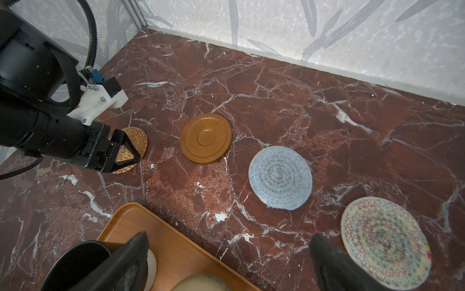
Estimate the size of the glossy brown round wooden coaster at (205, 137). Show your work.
Physical size ≈ 10.7 cm
Opposite edges: (188, 158), (223, 117)
Size in pixels = √((223 − 188)² + (158 − 117)²) = 54 px
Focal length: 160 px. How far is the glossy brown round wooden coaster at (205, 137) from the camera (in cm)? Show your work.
Depth = focal length × physical size ÷ size in pixels = 160 × 10.7 ÷ 54 = 31.7 cm
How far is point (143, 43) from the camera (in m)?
0.539
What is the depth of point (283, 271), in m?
0.235
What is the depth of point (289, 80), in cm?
38.0
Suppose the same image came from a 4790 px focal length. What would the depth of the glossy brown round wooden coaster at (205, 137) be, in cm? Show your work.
Depth = focal length × physical size ÷ size in pixels = 4790 × 10.7 ÷ 54 = 949.1 cm
